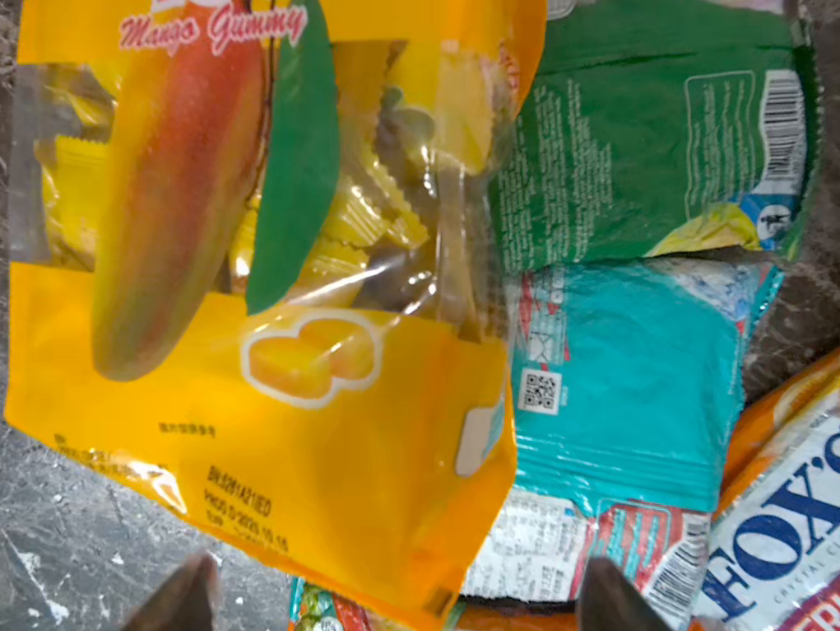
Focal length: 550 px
> Thinking about the yellow mango gummy packet at <282, 37>, would the green packet at <671, 115> need to go farther away from the camera or closer to the camera to end up in the same spot? Answer in JSON.
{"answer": "closer"}
> jaws left of the green packet at <671, 115>? Answer in JSON.
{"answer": true}
> To reach the yellow mango gummy packet at <282, 37>, does the green packet at <671, 115> need to go left or right, judging by the image? Answer in JSON.
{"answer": "left"}
> In the photo, which way is toward the green packet at <671, 115> for the gripper, vertically speaking? Answer in JSON.
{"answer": "up"}
